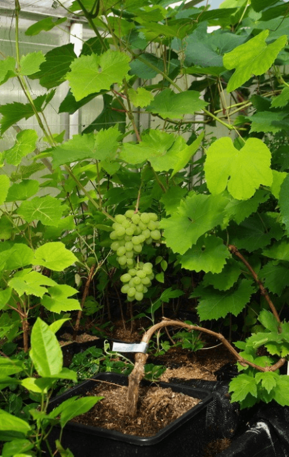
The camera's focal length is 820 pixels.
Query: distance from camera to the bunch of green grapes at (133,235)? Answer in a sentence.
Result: Seen from the camera, the bunch of green grapes at (133,235) lies at a depth of 6.2 feet.
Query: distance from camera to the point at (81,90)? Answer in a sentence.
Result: Seen from the camera, the point at (81,90) lies at a depth of 5.5 feet.
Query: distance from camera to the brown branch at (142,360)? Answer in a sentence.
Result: Seen from the camera, the brown branch at (142,360) lies at a depth of 5.1 feet.
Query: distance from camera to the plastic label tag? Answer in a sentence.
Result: Seen from the camera, the plastic label tag lies at a depth of 5.1 feet.
